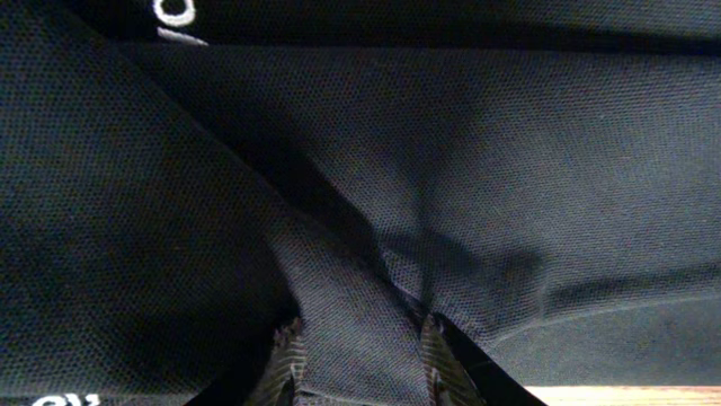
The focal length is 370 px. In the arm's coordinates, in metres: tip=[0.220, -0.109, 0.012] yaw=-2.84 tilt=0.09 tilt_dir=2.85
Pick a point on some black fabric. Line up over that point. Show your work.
Black fabric: at (246, 185)
Spot straight below the gripper: (359, 333)
Offset right in the image ≈ -0.025 m
Offset up in the image ≈ 0.039 m
Image right, in the arm's axes = (cos(yaw), sin(yaw)) = (cos(-2.84), sin(-2.84)) = (-0.955, -0.297)
Image up, in the arm's axes = (-sin(yaw), cos(yaw)) = (0.297, -0.955)
Move = offset right · image right + offset up · image up = -0.025 · (-0.955, -0.297) + 0.039 · (0.297, -0.955) = (0.035, -0.030) m
New position = tip + move = (0.220, -0.109) + (0.035, -0.030) = (0.255, -0.139) m
Distance to move = √(0.035² + (-0.030)²) = 0.046 m
Lined up before moving (within 0.02 m)? 0.046 ≥ 0.02, so no
